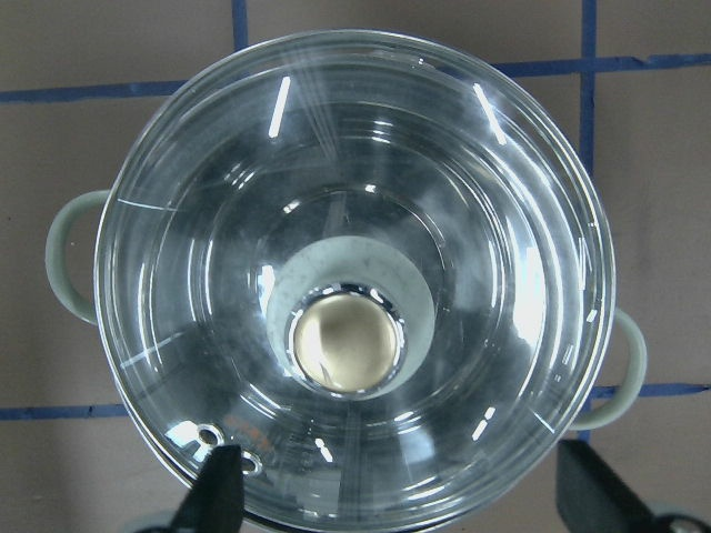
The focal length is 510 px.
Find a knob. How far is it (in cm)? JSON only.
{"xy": [346, 345], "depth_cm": 18.3}
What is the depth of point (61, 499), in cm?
41.0
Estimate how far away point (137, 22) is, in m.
0.357
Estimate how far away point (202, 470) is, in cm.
12.9
